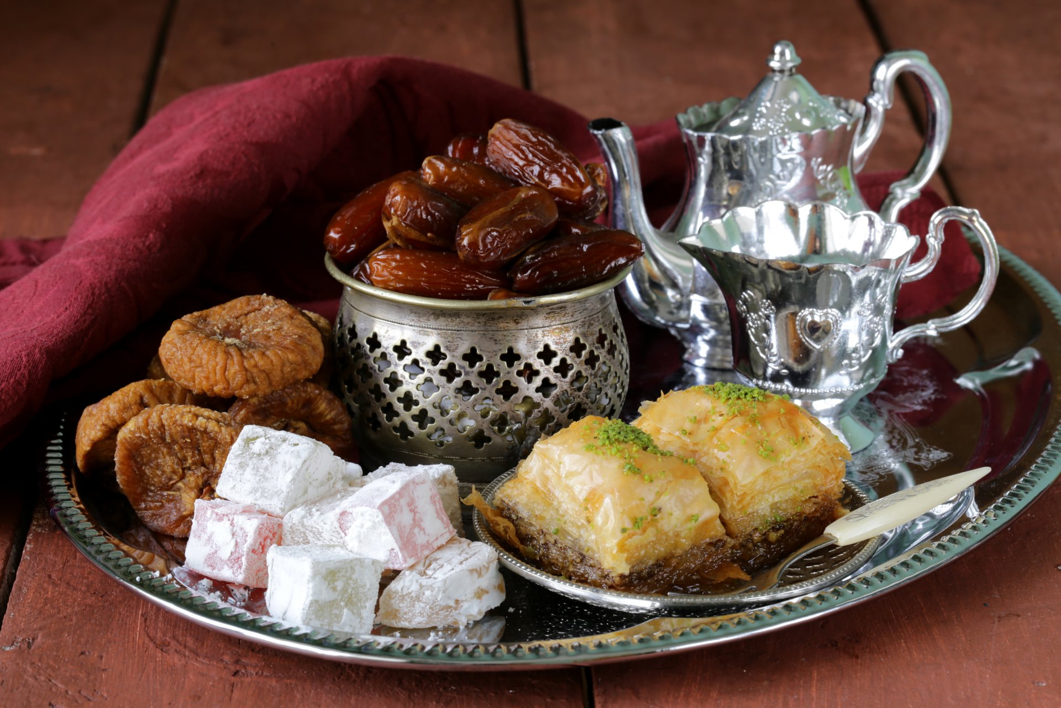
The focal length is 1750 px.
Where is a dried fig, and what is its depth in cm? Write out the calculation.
Position in the image: (243, 348)
Edge pixels: (158, 354), (321, 342)
Apparent size = √((321 - 158)² + (354 - 342)²) = 163 px
Actual size ≈ 4.7 cm
Depth = focal length × actual size / apparent size = 1750 × 4.7 / 163 = 50.5 cm
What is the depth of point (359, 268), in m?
0.511
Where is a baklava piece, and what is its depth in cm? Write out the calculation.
Position in the image: (614, 510)
Edge pixels: (515, 478), (727, 548)
Apparent size = √((727 - 515)² + (548 - 478)²) = 223 px
Actual size ≈ 5.9 cm
Depth = focal length × actual size / apparent size = 1750 × 5.9 / 223 = 46.3 cm
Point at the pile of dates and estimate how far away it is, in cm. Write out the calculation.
Position in the image: (484, 223)
Edge pixels: (325, 235), (634, 235)
Apparent size = 634 - 325 = 309 px
Actual size ≈ 8.9 cm
Depth = focal length × actual size / apparent size = 1750 × 8.9 / 309 = 50.4 cm
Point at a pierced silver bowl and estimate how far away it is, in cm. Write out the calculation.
Position in the image: (473, 373)
Edge pixels: (335, 379), (628, 362)
Apparent size = √((628 - 335)² + (379 - 362)²) = 293 px
Actual size ≈ 8.6 cm
Depth = focal length × actual size / apparent size = 1750 × 8.6 / 293 = 51.4 cm
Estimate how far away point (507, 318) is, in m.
0.501
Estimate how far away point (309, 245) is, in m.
0.654
